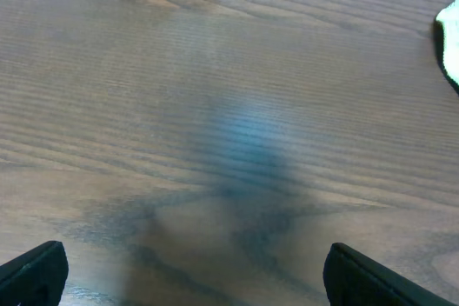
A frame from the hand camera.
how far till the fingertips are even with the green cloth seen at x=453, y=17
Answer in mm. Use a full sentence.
Along where the gripper points, the separation between its tips and the green cloth seen at x=453, y=17 is 251 mm.

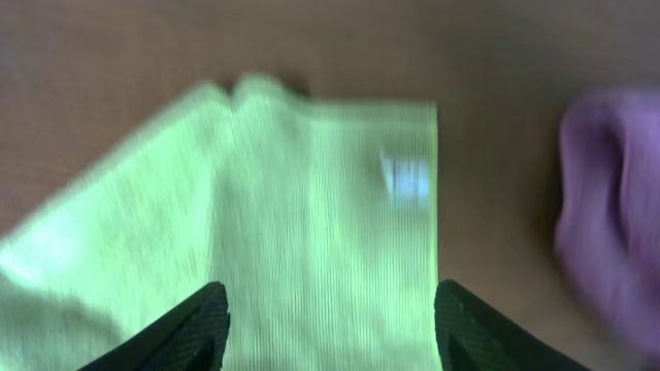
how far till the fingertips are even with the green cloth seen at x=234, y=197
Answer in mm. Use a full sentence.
Along where the gripper points, the separation between its tips and the green cloth seen at x=234, y=197 is 111 mm.

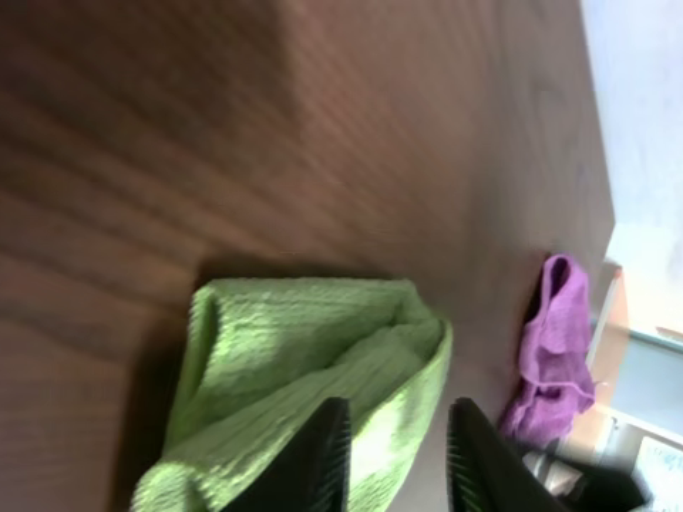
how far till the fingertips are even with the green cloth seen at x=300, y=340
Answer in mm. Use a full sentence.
Along where the gripper points, the separation between its tips and the green cloth seen at x=300, y=340 is 70 mm.

